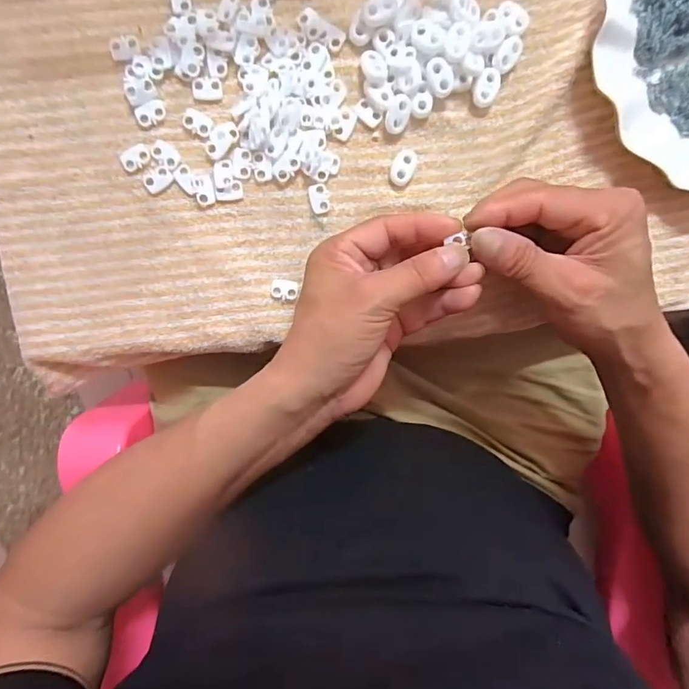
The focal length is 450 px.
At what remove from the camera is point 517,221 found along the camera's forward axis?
0.255m

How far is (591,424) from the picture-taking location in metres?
0.364

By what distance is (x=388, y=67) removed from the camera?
295 mm

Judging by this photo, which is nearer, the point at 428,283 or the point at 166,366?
the point at 428,283

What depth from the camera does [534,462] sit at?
385mm

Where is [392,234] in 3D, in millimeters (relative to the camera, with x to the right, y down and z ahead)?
(28, -64, 270)

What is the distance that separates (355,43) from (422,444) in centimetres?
30.5

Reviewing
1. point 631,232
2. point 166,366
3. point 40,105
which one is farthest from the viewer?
point 166,366

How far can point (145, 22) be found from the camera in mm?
289

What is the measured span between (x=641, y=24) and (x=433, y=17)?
0.133 m

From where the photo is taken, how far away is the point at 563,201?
0.806 ft

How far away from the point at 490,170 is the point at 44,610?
1.281 ft

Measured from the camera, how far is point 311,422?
26.6 centimetres

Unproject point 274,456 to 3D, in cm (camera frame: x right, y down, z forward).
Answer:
(-4.3, 7.0, 27.5)

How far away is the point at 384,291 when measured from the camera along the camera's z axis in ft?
0.788

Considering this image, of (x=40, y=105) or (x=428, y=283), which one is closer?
(x=428, y=283)

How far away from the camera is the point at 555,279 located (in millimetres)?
246

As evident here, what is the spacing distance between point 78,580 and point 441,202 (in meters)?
0.331

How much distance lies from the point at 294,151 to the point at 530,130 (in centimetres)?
15.6

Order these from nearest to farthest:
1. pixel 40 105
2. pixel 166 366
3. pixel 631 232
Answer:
1. pixel 631 232
2. pixel 40 105
3. pixel 166 366

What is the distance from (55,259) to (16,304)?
0.041m

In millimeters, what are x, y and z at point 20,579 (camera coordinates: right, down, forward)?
(-191, 139, 257)

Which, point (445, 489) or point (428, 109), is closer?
point (428, 109)
